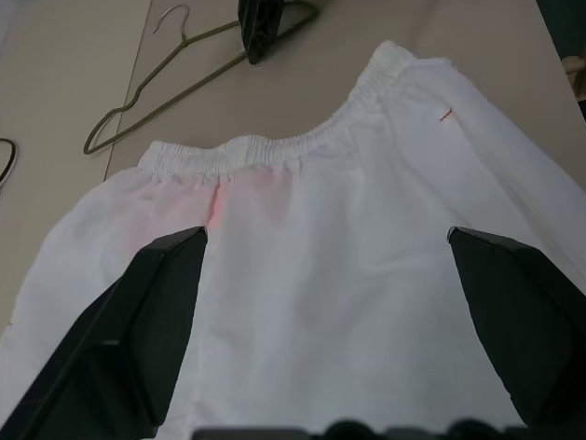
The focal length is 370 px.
**Question:** Could you estimate how far the gathered waistband at (x=276, y=150) is from the camera in cm?
**Answer:** Around 26.4 centimeters.

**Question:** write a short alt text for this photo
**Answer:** white elastic-waist garment laid flat near a clothes hanger, seen between two dark gripper fingers.

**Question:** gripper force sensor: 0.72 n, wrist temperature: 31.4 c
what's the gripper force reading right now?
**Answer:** the gripper force reads 0.72 n.

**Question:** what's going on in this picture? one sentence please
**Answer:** a white garment with a gathered elastic waistband is spread out on a pale surface, with a hanger lying above it and dark gripper fingers reaching in from both sides.

